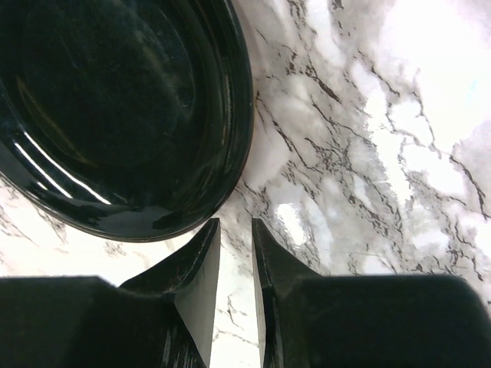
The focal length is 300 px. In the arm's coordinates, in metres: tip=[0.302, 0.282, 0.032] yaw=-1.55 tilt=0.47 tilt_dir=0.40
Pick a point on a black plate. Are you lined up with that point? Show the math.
Black plate: at (126, 96)
Where the gripper would land: (242, 208)
Offset right in the picture: about -0.052 m
Offset up in the picture: about 0.060 m
Picture right, in the arm's axes = (cos(yaw), sin(yaw)) = (cos(-1.55), sin(-1.55)) = (0.021, -1.000)
Picture up, in the arm's axes = (-sin(yaw), cos(yaw)) = (1.000, 0.021)
Move = offset right * picture right + offset up * picture up = -0.052 * (0.021, -1.000) + 0.060 * (1.000, 0.021) = (0.059, 0.053) m
Target = tip + move = (0.302, 0.282) + (0.059, 0.053) = (0.361, 0.335) m
Length of the move = sqrt(0.059^2 + 0.053^2) = 0.079 m
Lined up (within 0.02 m)? 0.079 >= 0.02, so no
